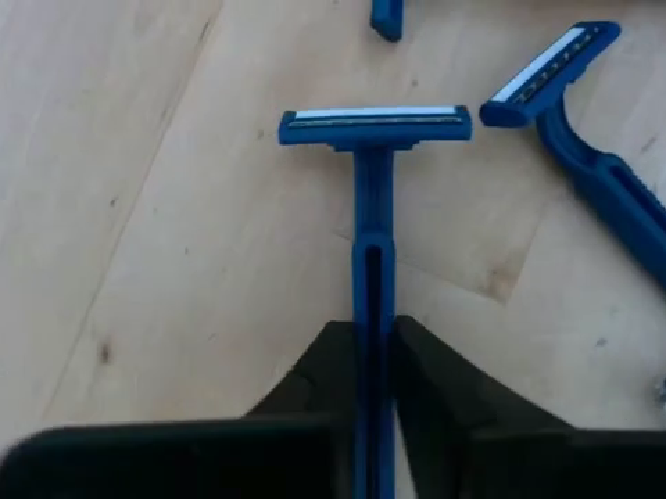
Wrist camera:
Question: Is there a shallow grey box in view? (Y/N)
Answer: N.

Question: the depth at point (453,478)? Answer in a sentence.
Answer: Its depth is about 0.062 m.

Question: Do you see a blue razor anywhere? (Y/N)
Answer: Y.

